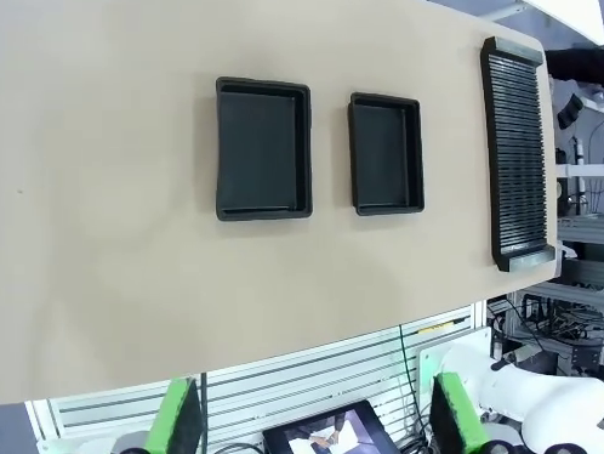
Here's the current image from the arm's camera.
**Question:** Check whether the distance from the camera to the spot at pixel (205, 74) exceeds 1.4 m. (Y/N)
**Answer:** N

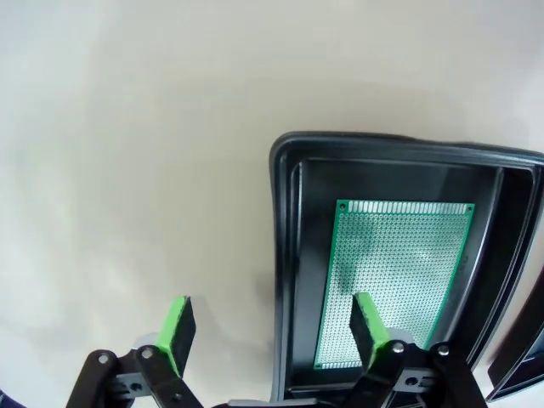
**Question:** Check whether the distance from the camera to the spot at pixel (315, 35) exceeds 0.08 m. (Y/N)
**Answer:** Y

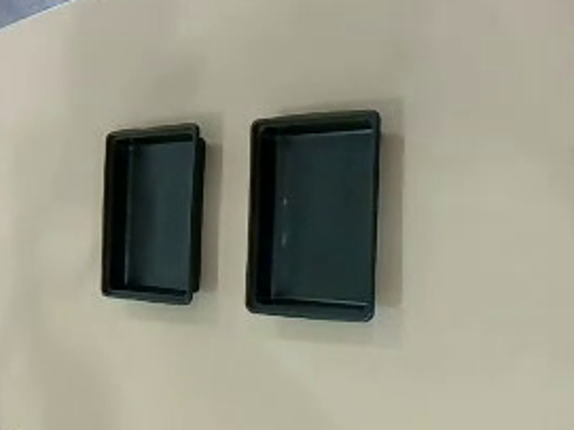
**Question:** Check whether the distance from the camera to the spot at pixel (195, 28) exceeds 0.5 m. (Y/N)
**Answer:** Y

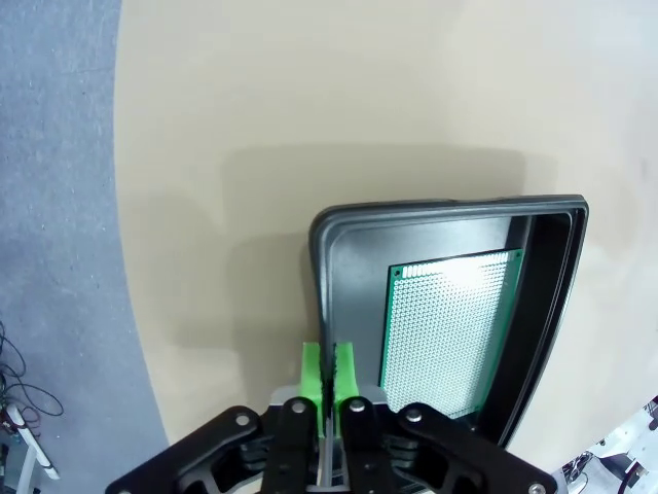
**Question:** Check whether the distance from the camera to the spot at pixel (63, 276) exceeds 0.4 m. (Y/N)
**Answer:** Y

